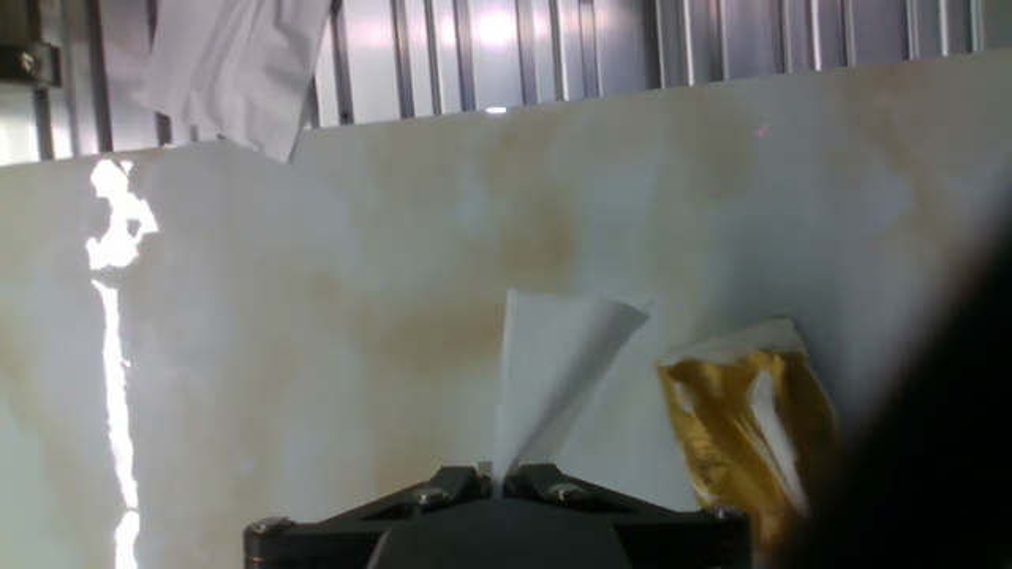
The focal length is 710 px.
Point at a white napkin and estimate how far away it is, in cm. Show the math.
Position in the image: (237, 46)
Opposite edges: (153, 44), (309, 81)
Apparent size = √((309 - 153)² + (81 - 44)²) = 160 px
Actual size ≈ 10.0 cm
Distance from the camera = focal length × actual size / apparent size = 710 × 10.0 / 160 = 44.4 cm
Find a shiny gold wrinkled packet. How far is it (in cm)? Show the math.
Position in the image: (753, 419)
Opposite edges: (724, 337), (789, 523)
Apparent size = √((789 - 724)² + (523 - 337)²) = 197 px
Actual size ≈ 11.4 cm
Distance from the camera = focal length × actual size / apparent size = 710 × 11.4 / 197 = 41.1 cm
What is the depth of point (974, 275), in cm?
44.5
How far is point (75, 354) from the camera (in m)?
0.466
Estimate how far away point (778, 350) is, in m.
0.436
